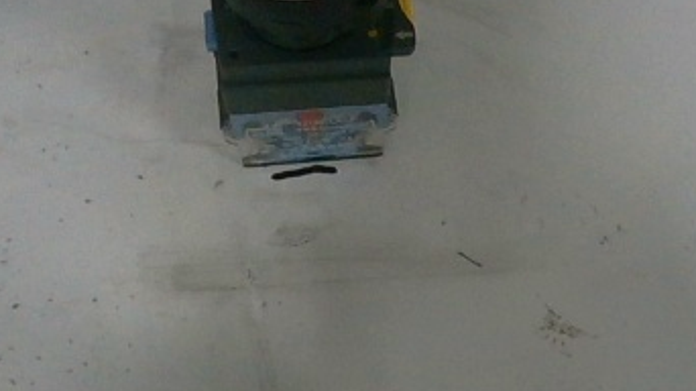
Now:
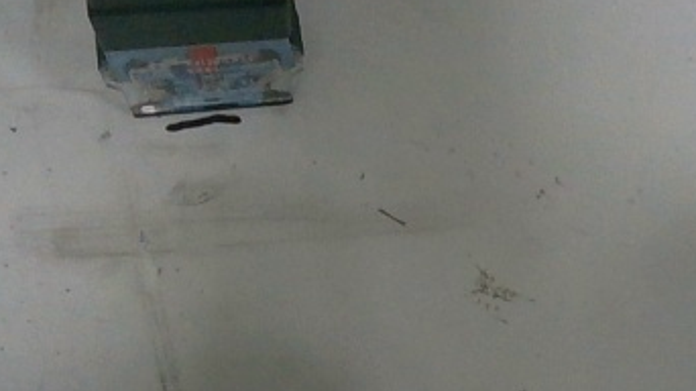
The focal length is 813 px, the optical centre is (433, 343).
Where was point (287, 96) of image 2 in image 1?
[378, 150]
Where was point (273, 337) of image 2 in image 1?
[363, 365]
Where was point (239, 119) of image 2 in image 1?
[335, 169]
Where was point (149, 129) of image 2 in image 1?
[257, 178]
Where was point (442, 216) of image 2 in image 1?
[515, 259]
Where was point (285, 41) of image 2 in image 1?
[383, 106]
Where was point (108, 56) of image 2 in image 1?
[231, 118]
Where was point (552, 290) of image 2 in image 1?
[613, 327]
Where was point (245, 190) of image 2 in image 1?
[340, 233]
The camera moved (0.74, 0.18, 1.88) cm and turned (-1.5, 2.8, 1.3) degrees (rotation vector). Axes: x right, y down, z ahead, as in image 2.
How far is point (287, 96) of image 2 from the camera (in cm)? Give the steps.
Same point in image 1: (378, 150)
Lens distortion: small
With the camera's turn undone = (378, 150) rotated by (1.5, -2.8, -1.3) degrees = (333, 128)
Shift in x = 333 - 287 = 46 px
Pixels from centre = 333 - 433 = -100 px
Depth = (focal length * move right - pixels from centre * move ahead) / shift = (813 * 0.74 - (-100) * 1.88) / 46 = (601.62 - (-188)) / 46 = 789.62 / 46 = 17.2 cm
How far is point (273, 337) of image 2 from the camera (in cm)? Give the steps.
Same point in image 1: (363, 365)
Lens distortion: small
With the camera's turn undone = (363, 365) rotated by (1.5, -2.8, -1.3) degrees = (323, 346)
Shift in x = 323 - 273 = 50 px
Pixels from centre = 323 - 433 = -110 px
Depth = (focal length * move right - pixels from centre * move ahead) / shift = (813 * 0.74 - (-110) * 1.88) / 50 = (601.62 - (-206.8)) / 50 = 808.42 / 50 = 16.2 cm
